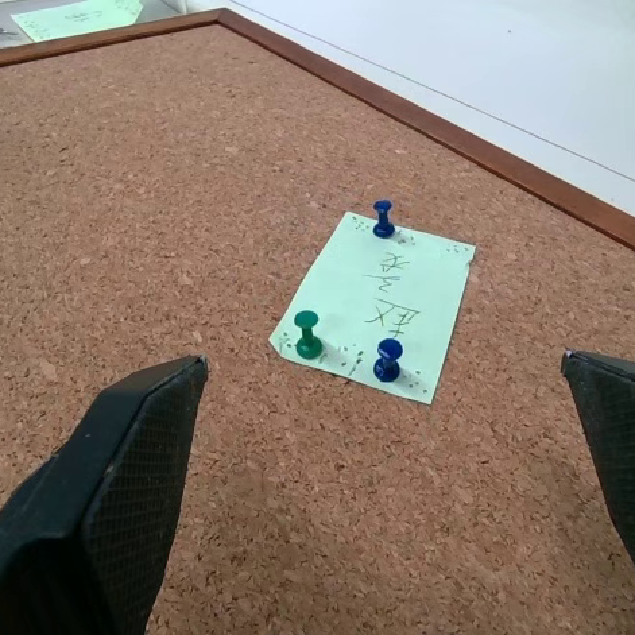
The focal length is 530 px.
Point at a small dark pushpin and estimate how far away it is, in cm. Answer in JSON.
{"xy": [386, 370], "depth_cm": 15.0}
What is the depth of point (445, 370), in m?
0.155
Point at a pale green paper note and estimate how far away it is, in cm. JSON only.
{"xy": [374, 289], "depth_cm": 17.6}
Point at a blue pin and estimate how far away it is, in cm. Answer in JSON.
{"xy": [383, 229], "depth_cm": 19.6}
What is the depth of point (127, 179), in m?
0.211
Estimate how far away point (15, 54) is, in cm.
28.3
